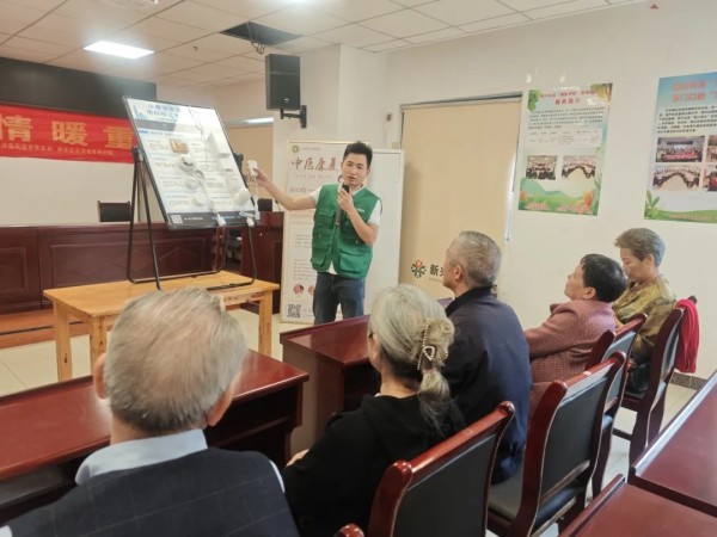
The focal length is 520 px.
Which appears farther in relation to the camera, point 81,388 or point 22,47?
point 22,47

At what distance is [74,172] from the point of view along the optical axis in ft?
22.3

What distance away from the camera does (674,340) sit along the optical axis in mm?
2252

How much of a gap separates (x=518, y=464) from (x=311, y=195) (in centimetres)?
197

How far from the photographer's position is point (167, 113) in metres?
2.25

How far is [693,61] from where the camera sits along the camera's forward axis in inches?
133

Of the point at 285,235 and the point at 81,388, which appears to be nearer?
the point at 81,388

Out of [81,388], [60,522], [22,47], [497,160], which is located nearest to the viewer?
[60,522]

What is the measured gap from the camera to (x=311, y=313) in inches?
195

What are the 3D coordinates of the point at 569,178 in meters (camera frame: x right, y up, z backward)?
(1.63, 0.70, -4.00)

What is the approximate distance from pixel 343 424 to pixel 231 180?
162 cm

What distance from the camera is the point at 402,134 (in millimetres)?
5121

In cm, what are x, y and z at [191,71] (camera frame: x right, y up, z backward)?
(-203, 241, -629)

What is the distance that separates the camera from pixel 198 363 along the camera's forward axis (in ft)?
2.44

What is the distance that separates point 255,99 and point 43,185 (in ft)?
9.49

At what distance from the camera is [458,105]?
465 cm

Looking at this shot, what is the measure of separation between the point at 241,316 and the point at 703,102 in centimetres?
405

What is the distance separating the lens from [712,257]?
338cm

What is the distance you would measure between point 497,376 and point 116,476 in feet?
3.39

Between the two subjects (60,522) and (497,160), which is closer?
(60,522)

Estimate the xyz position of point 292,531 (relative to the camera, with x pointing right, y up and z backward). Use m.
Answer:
(-0.10, -0.38, -0.75)

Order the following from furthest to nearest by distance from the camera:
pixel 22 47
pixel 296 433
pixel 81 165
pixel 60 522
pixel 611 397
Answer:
pixel 81 165 > pixel 22 47 > pixel 296 433 > pixel 611 397 > pixel 60 522

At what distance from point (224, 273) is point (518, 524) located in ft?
5.81
